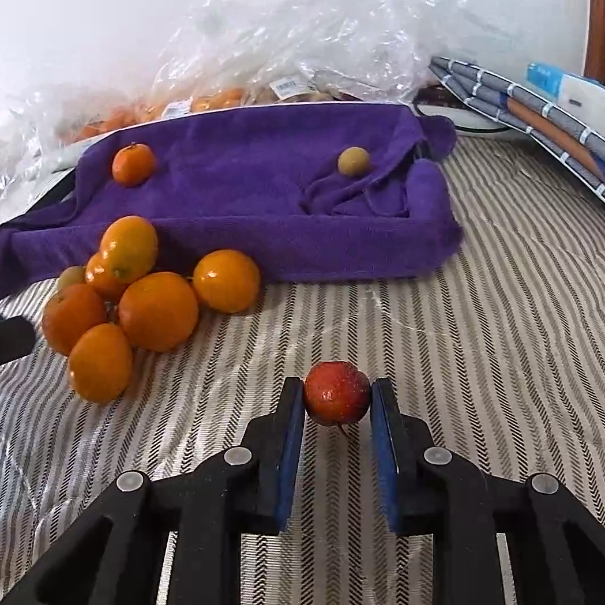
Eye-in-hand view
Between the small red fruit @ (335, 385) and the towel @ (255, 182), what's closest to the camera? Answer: small red fruit
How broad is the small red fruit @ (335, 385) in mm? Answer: 20
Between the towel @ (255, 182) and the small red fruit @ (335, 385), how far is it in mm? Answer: 191
